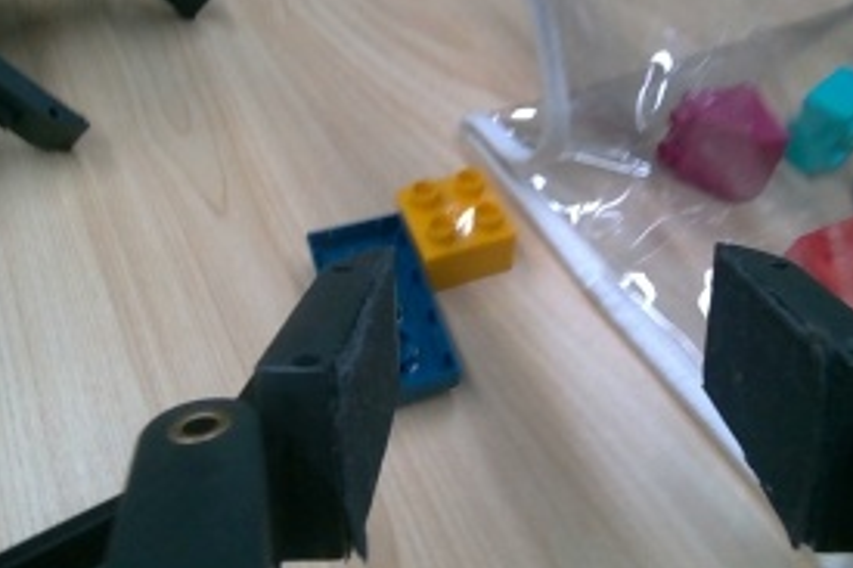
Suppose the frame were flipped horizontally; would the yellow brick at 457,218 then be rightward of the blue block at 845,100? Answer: yes
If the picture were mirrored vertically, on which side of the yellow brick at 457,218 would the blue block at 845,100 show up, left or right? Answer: right
